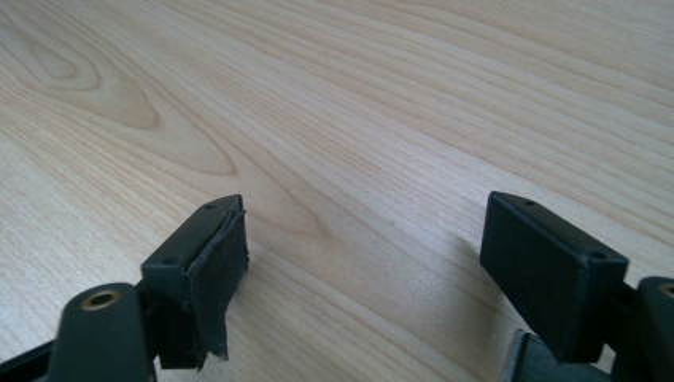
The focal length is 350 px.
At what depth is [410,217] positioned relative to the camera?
115 millimetres

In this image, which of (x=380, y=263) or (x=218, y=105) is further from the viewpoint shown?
(x=218, y=105)

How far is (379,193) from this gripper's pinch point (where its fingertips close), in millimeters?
11

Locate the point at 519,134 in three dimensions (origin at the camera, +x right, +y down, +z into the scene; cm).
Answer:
(7.0, -2.2, 13.2)

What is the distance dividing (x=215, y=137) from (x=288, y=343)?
79 mm

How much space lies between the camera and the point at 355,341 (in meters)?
0.097

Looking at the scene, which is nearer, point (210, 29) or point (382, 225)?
point (382, 225)

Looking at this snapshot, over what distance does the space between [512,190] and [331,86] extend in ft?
0.264

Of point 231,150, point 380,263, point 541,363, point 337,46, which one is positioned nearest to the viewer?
point 541,363

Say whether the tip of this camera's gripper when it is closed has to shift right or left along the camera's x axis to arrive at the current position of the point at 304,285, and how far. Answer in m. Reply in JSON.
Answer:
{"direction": "left", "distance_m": 0.018}

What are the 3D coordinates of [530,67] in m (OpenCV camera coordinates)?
(0.085, -0.054, 0.150)

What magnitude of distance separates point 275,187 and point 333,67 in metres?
0.063

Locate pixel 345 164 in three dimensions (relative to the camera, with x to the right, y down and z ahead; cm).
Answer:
(0.3, -0.9, 12.5)

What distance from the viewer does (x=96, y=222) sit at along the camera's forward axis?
0.114 m

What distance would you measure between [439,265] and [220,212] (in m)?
0.067

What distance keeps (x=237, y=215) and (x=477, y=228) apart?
77mm

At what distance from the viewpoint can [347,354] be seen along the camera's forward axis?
95 millimetres

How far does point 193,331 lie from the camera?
63mm

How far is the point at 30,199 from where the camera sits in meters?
0.118

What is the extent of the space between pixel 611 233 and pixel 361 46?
12.0 centimetres

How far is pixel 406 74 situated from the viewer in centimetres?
14.8

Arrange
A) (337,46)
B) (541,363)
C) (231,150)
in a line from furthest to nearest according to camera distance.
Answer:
1. (337,46)
2. (231,150)
3. (541,363)

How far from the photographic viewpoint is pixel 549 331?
0.223 feet

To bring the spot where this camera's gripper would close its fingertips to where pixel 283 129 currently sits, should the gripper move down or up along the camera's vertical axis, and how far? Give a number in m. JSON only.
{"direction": "up", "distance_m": 0.030}

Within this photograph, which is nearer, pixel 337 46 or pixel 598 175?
pixel 598 175

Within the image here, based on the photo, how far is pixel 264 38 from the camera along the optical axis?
0.159 metres

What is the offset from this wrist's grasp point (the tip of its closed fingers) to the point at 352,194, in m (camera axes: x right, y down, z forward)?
(-0.003, -0.005, 0.006)
